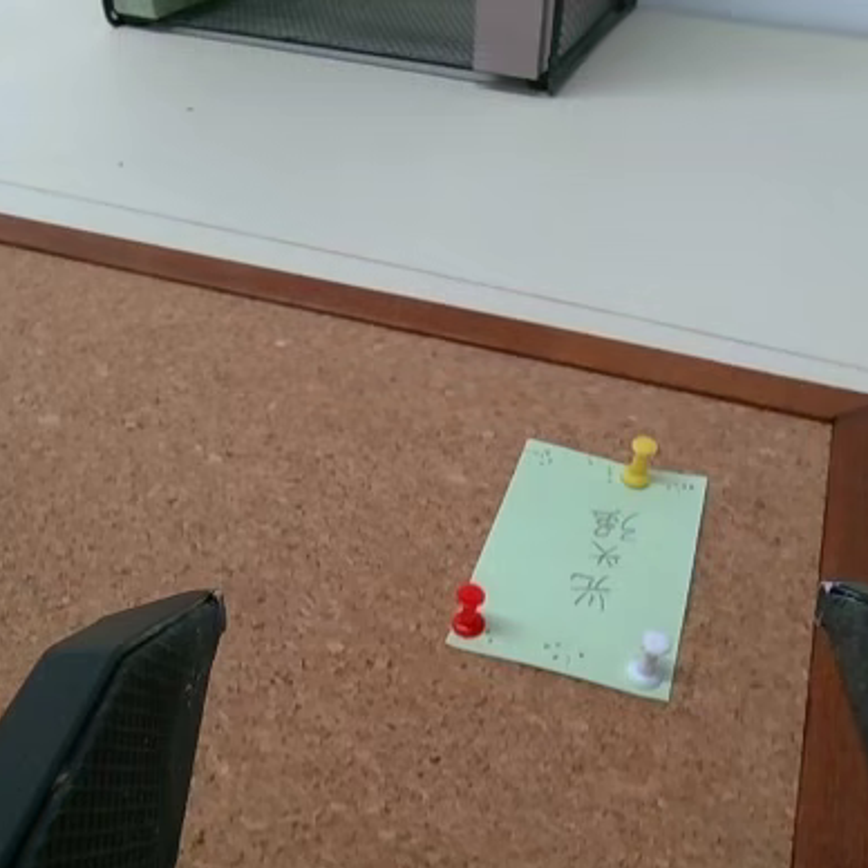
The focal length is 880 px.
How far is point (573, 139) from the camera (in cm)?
43.6
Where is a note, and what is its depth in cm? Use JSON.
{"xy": [591, 564], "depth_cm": 21.6}
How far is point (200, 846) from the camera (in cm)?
16.4
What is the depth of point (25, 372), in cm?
26.9
